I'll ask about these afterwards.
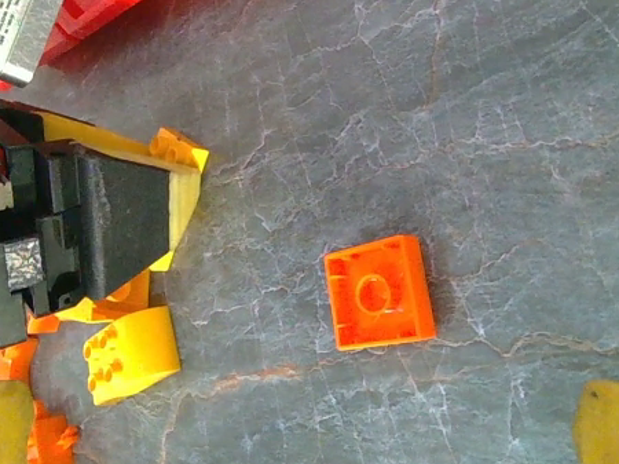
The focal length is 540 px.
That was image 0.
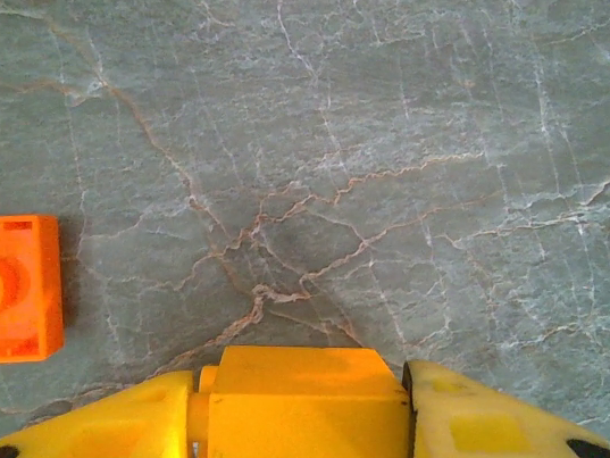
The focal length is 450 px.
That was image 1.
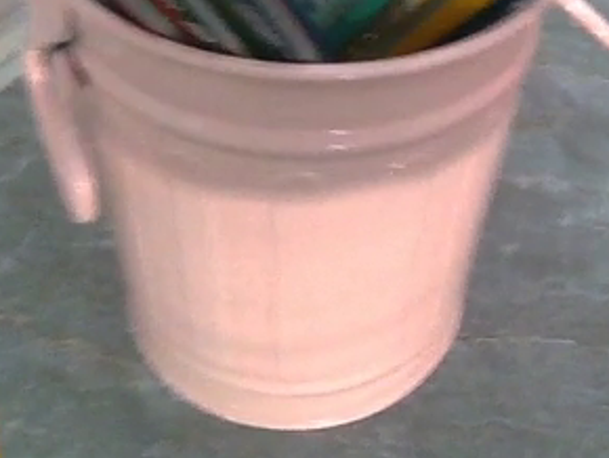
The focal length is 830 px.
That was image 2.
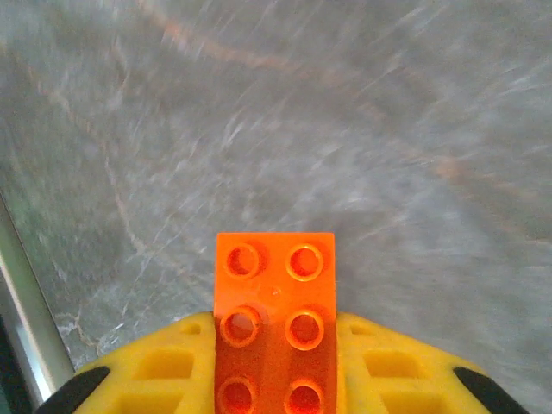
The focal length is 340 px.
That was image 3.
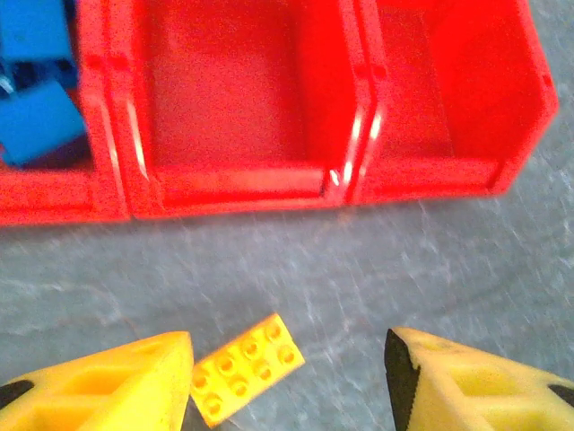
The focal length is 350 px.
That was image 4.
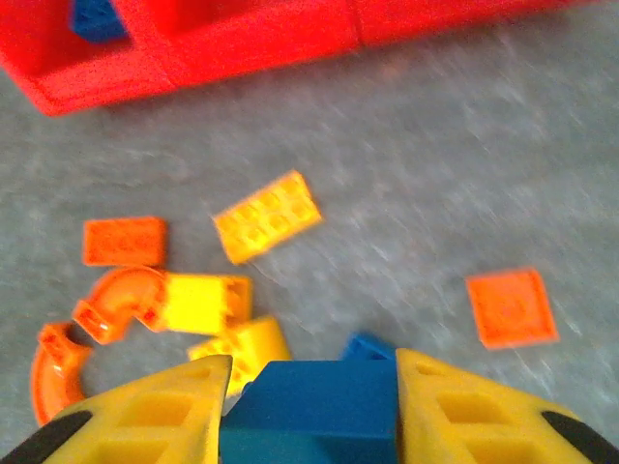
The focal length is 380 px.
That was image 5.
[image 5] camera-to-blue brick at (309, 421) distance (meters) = 0.078
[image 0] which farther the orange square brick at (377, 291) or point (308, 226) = point (308, 226)
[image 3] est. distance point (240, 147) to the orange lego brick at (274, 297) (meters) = 0.098
